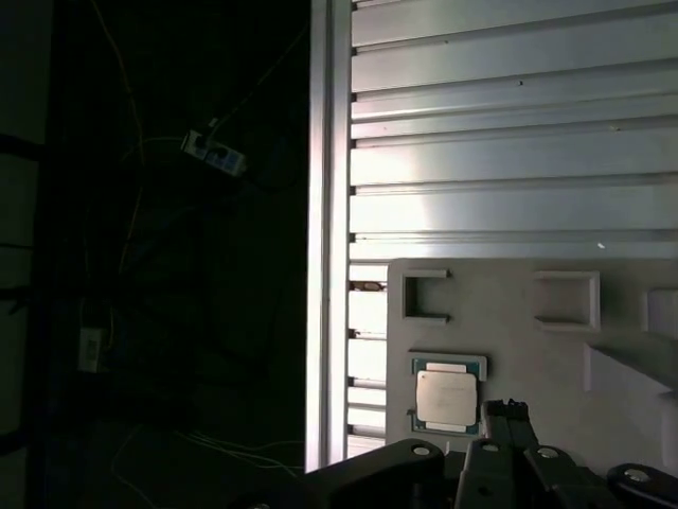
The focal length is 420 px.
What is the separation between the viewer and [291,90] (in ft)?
4.004

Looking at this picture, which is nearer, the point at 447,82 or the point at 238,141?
the point at 447,82

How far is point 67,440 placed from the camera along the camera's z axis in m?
1.459

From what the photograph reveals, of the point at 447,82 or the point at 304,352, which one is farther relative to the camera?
the point at 304,352

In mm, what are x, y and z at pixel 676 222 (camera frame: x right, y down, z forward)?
(226, -27, 276)

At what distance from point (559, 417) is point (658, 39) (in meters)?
0.262

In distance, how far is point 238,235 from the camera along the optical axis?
4.136 ft

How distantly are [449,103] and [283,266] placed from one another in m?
0.930

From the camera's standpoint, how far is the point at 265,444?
3.966 feet

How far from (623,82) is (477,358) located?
0.216 m

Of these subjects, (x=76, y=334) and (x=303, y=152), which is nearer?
(x=303, y=152)

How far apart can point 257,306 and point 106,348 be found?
59.9 centimetres

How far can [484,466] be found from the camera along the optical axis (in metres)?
0.099

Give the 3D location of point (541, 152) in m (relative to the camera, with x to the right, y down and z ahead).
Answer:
(0.148, -0.080, 0.301)

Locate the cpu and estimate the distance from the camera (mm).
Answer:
(446,397), 305 mm

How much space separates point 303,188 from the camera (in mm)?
1202

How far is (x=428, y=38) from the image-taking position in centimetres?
32.8

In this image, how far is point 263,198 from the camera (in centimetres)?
124.0
